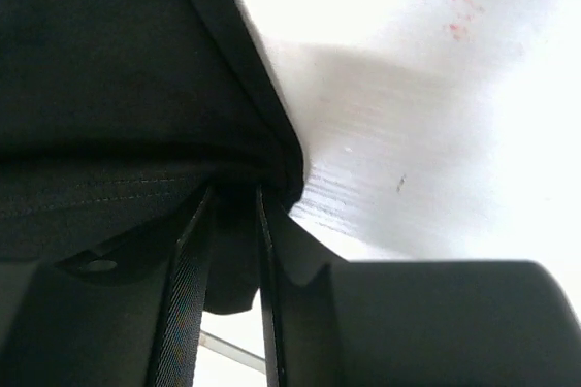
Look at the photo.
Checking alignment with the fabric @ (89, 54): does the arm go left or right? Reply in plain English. From the hand's current position, the fabric @ (89, 54) is to the left.
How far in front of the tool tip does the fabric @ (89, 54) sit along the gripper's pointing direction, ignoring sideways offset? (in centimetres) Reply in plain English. Along where the gripper points, the separation between its tips and the fabric @ (89, 54) is 2.7 centimetres.
